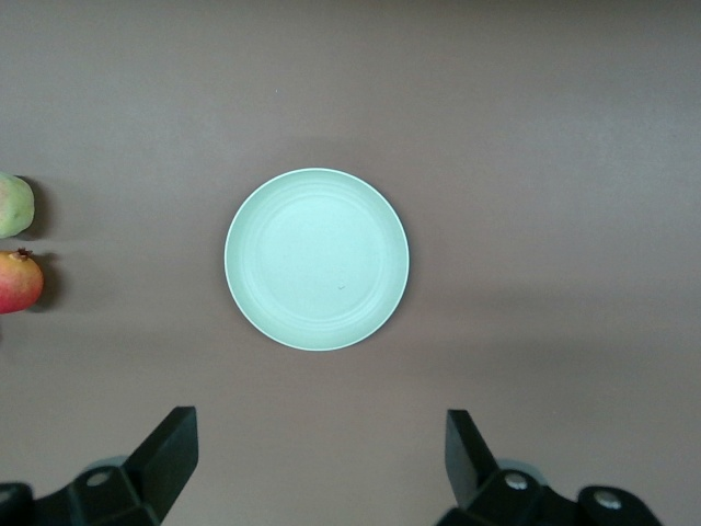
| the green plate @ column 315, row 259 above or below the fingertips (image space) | above |
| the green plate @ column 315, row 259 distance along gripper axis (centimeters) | 38.0 |
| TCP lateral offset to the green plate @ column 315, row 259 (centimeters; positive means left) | +3.3 |
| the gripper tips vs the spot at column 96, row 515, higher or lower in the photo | higher |
